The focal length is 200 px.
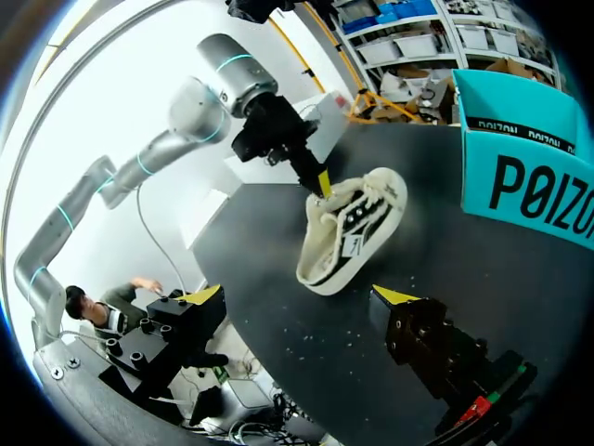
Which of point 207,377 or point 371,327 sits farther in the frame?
point 207,377

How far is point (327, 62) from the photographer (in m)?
1.66

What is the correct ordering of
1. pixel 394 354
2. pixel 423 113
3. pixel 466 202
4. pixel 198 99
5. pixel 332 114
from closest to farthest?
pixel 394 354 → pixel 466 202 → pixel 198 99 → pixel 332 114 → pixel 423 113

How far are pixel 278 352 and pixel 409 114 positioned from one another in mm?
2149

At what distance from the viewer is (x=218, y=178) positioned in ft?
5.11

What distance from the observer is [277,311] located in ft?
1.11

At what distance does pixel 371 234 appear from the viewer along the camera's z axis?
0.29 meters

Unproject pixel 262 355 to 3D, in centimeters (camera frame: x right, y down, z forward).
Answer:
(-6.6, 24.6, 29.4)

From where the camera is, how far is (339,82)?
6.027 ft

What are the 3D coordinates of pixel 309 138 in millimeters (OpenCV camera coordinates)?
(31, -224, 503)

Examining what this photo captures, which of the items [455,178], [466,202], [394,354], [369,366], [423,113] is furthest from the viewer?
[423,113]

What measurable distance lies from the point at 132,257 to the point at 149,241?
0.23m

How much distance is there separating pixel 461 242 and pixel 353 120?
75.26 inches

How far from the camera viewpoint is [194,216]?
1418 millimetres

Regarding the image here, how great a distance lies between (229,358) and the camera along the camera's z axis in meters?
1.14

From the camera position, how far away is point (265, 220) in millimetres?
541

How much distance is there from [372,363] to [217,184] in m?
1.66

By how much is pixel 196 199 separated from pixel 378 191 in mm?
1536

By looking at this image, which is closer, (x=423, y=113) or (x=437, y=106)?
(x=437, y=106)

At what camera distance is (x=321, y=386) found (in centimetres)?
21.0

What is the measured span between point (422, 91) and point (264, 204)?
5.697 feet

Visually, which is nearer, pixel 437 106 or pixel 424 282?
pixel 424 282

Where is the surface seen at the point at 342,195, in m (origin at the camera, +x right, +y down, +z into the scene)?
(0.073, -0.042, 0.318)
